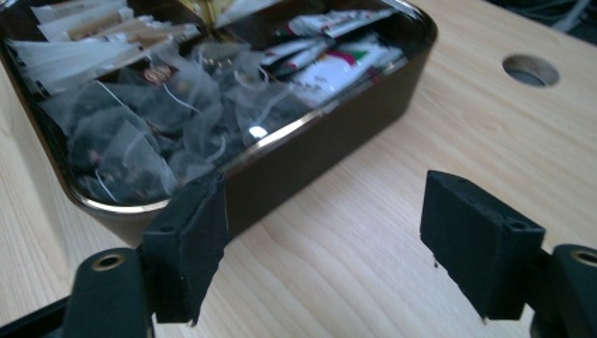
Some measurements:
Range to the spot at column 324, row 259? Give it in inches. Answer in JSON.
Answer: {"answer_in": 7.2}
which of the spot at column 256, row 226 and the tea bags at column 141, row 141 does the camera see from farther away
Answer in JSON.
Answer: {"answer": "spot at column 256, row 226"}
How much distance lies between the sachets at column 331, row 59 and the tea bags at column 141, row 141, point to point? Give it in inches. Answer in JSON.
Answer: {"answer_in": 5.4}
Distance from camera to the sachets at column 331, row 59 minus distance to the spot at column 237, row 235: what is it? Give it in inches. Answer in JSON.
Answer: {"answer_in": 1.2}
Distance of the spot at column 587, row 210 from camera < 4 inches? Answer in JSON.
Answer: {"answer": false}
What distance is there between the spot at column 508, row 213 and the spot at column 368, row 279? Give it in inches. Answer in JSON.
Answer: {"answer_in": 4.7}
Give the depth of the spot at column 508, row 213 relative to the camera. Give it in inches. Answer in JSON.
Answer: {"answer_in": 2.8}
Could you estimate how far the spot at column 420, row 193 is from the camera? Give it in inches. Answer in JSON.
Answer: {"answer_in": 8.3}
